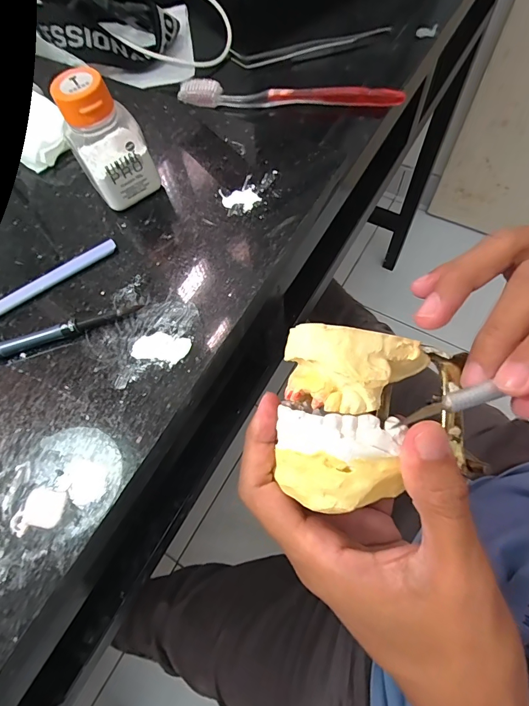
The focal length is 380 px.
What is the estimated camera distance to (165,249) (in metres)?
0.246

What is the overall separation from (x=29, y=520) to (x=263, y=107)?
341mm

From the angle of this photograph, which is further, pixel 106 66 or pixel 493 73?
pixel 493 73

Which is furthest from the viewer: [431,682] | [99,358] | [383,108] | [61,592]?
[383,108]

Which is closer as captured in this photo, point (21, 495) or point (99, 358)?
point (21, 495)

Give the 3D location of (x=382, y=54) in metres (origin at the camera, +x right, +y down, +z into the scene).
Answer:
(0.107, -0.270, 0.341)

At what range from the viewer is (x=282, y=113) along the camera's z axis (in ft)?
1.059

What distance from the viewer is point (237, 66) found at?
340 millimetres

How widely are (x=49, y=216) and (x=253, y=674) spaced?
1.662ft

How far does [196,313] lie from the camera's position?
22.6 cm

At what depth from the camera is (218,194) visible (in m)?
0.261

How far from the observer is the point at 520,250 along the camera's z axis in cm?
15.8

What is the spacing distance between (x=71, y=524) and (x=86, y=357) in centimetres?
8.9

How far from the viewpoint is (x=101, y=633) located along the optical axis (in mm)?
281

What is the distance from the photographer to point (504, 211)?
3.413 ft

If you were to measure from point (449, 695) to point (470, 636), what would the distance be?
0.026 meters

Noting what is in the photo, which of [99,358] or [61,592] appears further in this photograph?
[99,358]

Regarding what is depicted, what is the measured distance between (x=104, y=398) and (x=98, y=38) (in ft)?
1.086

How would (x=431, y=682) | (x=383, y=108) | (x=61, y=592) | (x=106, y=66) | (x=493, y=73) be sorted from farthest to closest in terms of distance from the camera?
(x=493, y=73) → (x=106, y=66) → (x=383, y=108) → (x=61, y=592) → (x=431, y=682)

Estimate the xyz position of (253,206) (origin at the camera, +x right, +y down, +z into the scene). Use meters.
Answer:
(-0.008, -0.099, 0.255)

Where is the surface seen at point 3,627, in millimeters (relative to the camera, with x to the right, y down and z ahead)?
(-117, 123, 169)

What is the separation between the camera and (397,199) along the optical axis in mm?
1205

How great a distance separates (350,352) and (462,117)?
1.121 meters
